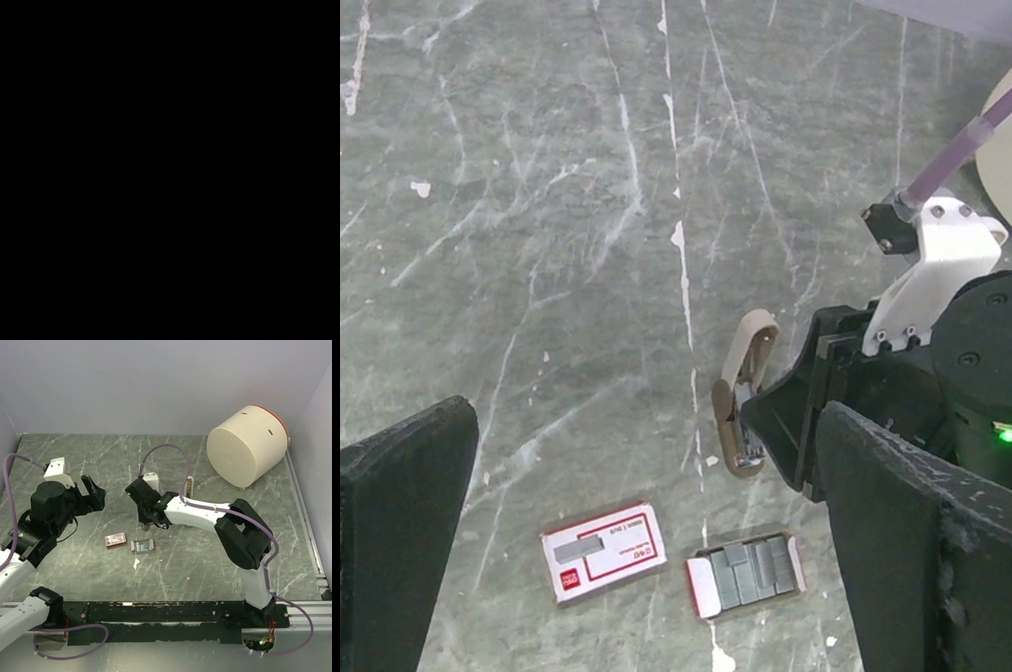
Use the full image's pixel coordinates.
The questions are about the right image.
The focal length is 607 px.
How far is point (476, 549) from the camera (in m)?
0.339
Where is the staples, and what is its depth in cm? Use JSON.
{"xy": [751, 574], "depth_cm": 38.3}
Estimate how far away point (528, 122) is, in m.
0.432
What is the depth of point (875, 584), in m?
0.107
